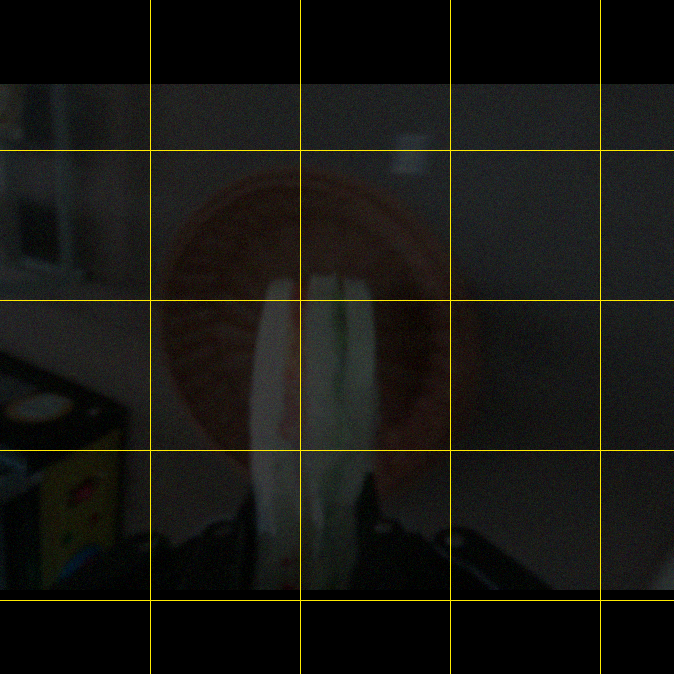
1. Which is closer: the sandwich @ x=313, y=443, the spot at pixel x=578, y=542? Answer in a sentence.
Looking at the sandwich @ x=313, y=443 and the spot at pixel x=578, y=542, what sits nearer the lens is the sandwich @ x=313, y=443.
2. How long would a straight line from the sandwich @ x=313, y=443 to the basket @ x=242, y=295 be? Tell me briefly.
From the sandwich @ x=313, y=443 to the basket @ x=242, y=295 it is 262 mm.
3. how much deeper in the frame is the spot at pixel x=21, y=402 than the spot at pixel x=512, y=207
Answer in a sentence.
The additional distance from the camera to the spot at pixel x=21, y=402, beyond the spot at pixel x=512, y=207, is 171 mm.
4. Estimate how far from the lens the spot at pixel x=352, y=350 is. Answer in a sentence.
From the viewpoint of this photo, the spot at pixel x=352, y=350 is 173 mm away.
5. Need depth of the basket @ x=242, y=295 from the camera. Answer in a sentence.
From the viewpoint of this photo, the basket @ x=242, y=295 is 387 mm away.
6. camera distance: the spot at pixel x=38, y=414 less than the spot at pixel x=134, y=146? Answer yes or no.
no
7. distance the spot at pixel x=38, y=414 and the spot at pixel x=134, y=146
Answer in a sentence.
Taking depth into account, the spot at pixel x=38, y=414 and the spot at pixel x=134, y=146 are 316 mm apart.
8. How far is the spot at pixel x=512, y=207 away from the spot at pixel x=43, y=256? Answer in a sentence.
The spot at pixel x=43, y=256 lies at a distance from the spot at pixel x=512, y=207 of about 508 mm.
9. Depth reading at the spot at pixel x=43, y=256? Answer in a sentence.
The spot at pixel x=43, y=256 has a depth from the camera of 478 mm.
